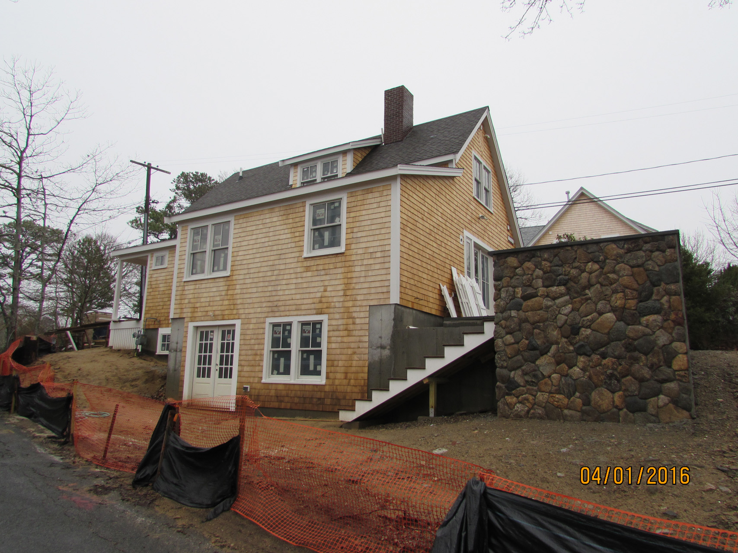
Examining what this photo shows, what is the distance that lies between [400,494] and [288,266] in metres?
7.97

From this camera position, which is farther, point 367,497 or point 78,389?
point 78,389

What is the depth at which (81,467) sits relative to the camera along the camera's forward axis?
7359mm

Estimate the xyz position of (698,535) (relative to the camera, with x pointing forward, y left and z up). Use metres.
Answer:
(3.71, -2.52, -1.98)

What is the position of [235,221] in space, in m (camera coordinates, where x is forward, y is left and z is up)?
(13.33, 3.66, 1.50)

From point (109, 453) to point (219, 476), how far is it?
3398 mm

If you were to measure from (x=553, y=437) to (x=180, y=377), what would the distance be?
10336mm

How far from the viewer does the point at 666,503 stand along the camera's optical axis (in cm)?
454

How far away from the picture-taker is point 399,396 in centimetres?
975

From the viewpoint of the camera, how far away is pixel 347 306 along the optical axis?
35.4 ft

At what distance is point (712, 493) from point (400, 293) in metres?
6.43

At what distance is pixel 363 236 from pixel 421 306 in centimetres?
206

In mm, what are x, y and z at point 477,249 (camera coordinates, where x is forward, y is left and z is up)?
(14547, -3234, 821)

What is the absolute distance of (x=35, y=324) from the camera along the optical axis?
1134 inches

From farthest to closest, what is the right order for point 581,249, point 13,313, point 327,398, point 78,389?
point 13,313
point 78,389
point 327,398
point 581,249

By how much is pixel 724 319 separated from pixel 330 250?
32.8 feet

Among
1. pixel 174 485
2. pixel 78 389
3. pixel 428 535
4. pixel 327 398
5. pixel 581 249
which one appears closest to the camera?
pixel 428 535

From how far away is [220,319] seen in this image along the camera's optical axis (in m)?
13.0

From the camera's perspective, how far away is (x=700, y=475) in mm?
4957

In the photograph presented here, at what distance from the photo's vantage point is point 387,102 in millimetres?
14859

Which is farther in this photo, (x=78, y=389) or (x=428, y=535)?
(x=78, y=389)

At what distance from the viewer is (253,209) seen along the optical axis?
42.6ft

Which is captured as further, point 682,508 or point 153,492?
point 153,492
